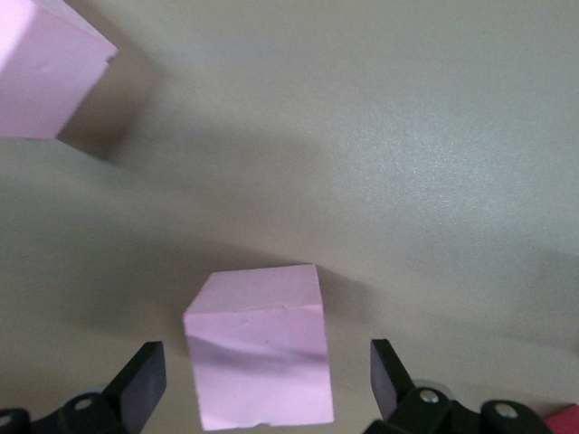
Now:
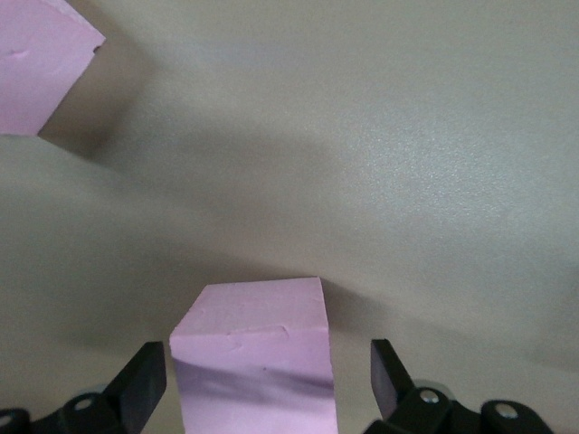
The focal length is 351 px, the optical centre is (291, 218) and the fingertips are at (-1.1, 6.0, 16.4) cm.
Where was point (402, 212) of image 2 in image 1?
[388, 204]
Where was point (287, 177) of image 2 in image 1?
[284, 174]
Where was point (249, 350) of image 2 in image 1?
[253, 325]
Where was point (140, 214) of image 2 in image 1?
[150, 209]
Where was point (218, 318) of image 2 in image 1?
[225, 299]
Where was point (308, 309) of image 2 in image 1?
[304, 291]
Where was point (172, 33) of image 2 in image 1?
[178, 44]
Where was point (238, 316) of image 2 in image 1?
[243, 298]
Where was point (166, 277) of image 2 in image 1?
[175, 266]
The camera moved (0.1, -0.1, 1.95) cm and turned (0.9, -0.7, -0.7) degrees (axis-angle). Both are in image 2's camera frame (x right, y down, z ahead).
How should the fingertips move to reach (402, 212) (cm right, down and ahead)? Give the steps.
Same point in image 1: (388, 204)
Lens distortion: small
Corrected for the turn = (388, 204) rotated by (-0.9, 0.7, 0.7) degrees = (393, 211)
Disparity in x = 393 - 402 = -9 px, too small to triangulate
Estimated depth: about 18.4 cm
Right of the camera = (x - centre x) * depth / focal length = (402 - 291) * 18.4 / 351 = 5.8 cm
Down from the camera = (y - centre y) * depth / focal length = (212 - 218) * 18.4 / 351 = -0.3 cm
Offset = (right, down, depth) - fingertips = (5.8, -0.3, 18.4) - (-1.1, 6.0, 16.4) = (6.9, -6.3, 2.0) cm
Between the fingers? no
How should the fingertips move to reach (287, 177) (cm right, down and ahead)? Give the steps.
Same point in image 1: (284, 174)
Lens distortion: small
Corrected for the turn = (284, 174) rotated by (-0.9, 0.7, 0.7) degrees = (289, 180)
Disparity in y = 180 - 177 = 3 px, too small to triangulate
Estimated depth: about 18.2 cm
Right of the camera = (x - centre x) * depth / focal length = (287 - 291) * 18.2 / 351 = -0.2 cm
Down from the camera = (y - centre y) * depth / focal length = (177 - 218) * 18.2 / 351 = -2.1 cm
Offset = (right, down, depth) - fingertips = (-0.2, -2.1, 18.2) - (-1.1, 6.0, 16.4) = (0.9, -8.1, 1.8) cm
Between the fingers? no
